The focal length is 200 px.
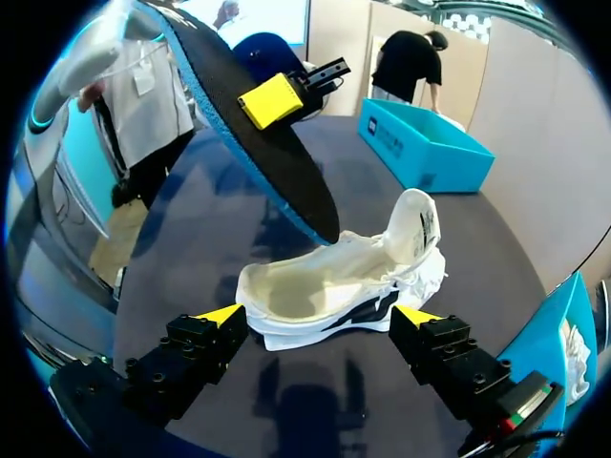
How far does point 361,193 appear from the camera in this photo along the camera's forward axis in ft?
1.403

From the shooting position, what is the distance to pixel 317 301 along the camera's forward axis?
9.81 inches

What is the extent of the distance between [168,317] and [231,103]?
311 mm

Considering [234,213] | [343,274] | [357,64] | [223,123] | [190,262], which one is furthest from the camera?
[357,64]

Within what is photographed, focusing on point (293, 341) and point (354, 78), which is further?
point (354, 78)

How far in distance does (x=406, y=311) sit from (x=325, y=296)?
0.165 metres

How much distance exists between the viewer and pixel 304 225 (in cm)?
9.7

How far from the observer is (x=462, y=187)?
0.455 meters

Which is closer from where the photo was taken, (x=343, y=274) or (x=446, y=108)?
(x=343, y=274)

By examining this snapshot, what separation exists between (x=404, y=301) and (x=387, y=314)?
27mm

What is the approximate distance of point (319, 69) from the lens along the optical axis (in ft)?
0.436

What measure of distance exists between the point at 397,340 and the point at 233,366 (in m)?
0.214

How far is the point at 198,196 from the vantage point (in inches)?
15.90

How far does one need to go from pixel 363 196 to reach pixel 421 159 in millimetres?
155

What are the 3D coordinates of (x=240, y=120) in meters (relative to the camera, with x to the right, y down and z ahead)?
(-0.034, -0.049, 0.071)

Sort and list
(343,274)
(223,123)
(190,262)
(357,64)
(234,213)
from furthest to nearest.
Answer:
1. (357,64)
2. (234,213)
3. (190,262)
4. (343,274)
5. (223,123)

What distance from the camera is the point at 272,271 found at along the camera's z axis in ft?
0.652

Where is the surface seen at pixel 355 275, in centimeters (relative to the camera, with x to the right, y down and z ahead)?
(4.7, 5.2, 25.1)

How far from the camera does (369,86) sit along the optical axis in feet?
5.606

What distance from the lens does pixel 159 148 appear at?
2.008 feet

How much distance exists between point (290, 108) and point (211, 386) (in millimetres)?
306

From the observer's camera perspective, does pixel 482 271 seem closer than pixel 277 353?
No

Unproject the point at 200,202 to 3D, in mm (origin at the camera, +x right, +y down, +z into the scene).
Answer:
(-266, -71, 390)
